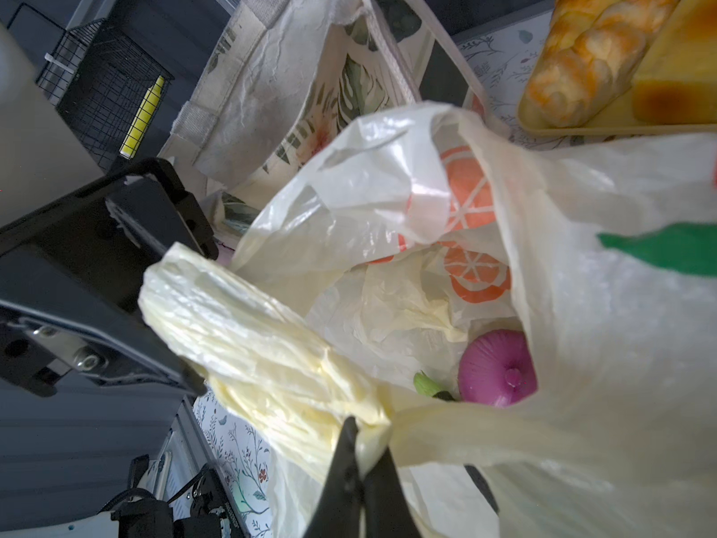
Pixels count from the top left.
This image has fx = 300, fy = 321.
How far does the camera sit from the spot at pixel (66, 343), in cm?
Somewhere near 12.1 centimetres.
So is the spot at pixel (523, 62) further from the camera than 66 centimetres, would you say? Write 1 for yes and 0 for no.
0
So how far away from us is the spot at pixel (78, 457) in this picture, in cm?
I'd estimate 57.4 centimetres.
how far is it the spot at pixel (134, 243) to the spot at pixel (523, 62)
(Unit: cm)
42.8 centimetres or so.
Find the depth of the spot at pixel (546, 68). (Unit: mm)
Maybe 278 millimetres.
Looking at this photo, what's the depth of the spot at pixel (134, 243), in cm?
It's 14.1 centimetres away.
